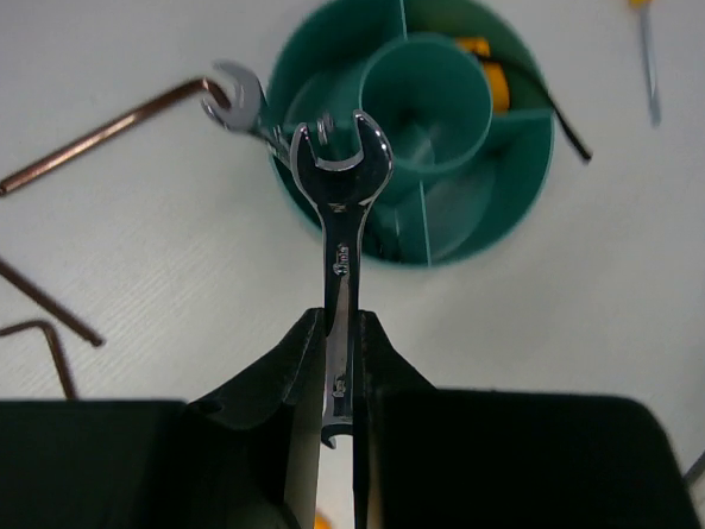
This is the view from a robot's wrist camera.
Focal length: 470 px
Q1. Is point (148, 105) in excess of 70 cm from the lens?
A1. No

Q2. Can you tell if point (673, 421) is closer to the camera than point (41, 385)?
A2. No

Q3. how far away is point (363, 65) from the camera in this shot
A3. 29.3 cm

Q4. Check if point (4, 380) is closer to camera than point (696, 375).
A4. Yes

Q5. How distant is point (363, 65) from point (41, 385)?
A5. 28.7 cm

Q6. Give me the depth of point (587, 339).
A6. 33.2 cm

